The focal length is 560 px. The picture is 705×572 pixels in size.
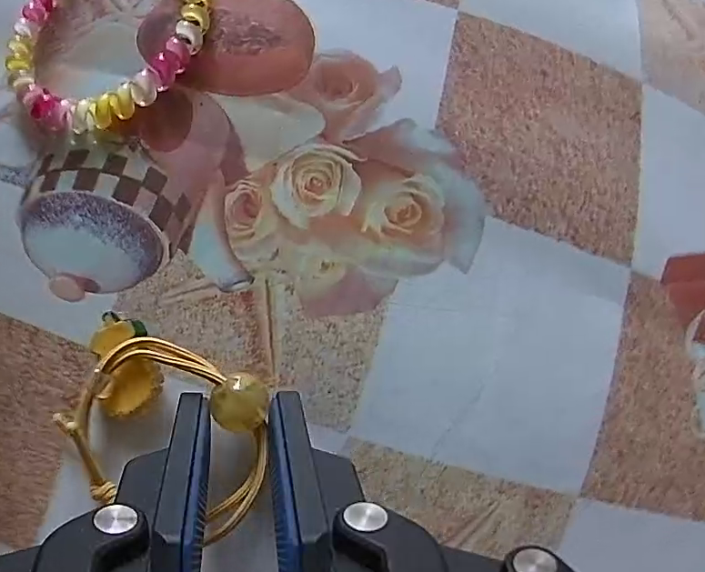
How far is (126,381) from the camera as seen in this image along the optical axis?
0.408 ft

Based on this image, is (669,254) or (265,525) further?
(669,254)

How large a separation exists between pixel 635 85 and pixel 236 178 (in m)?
0.133

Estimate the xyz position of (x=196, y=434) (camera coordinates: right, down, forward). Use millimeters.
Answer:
(-28, 28, 98)

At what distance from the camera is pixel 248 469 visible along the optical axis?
127 mm

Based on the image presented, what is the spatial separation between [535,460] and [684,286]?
70mm

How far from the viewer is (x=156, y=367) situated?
0.129 meters

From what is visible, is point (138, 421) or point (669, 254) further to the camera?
point (669, 254)

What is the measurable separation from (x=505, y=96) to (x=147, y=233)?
109 mm

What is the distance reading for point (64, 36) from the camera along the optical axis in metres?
0.146

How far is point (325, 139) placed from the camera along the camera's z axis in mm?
147

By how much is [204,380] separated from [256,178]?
0.177 ft

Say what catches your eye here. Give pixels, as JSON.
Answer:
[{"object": "yellow hair tie", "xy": [130, 386]}]

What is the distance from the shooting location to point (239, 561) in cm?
12.6

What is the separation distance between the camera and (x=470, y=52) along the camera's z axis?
156mm

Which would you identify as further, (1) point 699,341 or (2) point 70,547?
(1) point 699,341

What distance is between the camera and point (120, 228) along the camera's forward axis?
0.451 ft

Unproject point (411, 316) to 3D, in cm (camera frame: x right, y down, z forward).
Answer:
(1.5, 0.8, 14.0)
